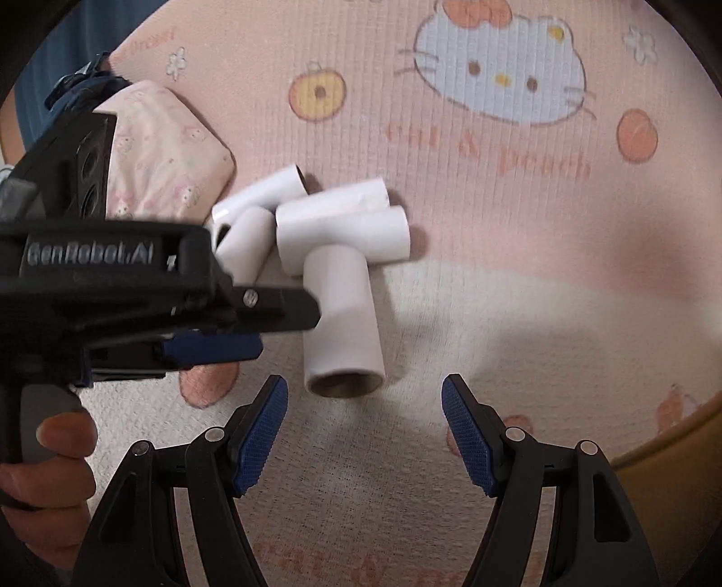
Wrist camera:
i need the depth for the point at <584, 301>
Report lengths in inches.
It's about 7.3 inches away.

Estimate how far from the lens the point at <293, 188> is. Report lengths in inches.
9.6 inches from the camera.

please estimate depth for the point at <298, 248>
Report lengths in inches.
About 9.1 inches.

What is the distance between the camera and the point at <381, 77> in inches?
The depth is 8.1 inches.

